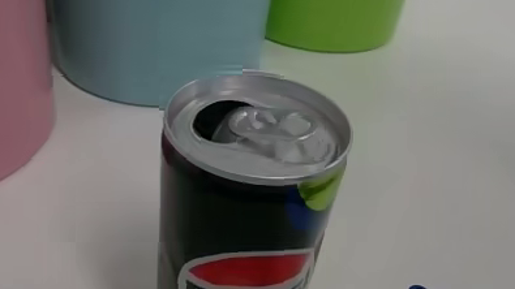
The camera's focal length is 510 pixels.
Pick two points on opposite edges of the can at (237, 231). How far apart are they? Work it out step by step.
Physical size ~ 4.8 cm
Edges: (161, 212), (318, 252)
Size in the image = sqrt((318 - 161)**2 + (252 - 212)**2) = 162 px
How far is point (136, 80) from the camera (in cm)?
31.7
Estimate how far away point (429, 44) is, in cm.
44.6
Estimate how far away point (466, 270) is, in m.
0.239
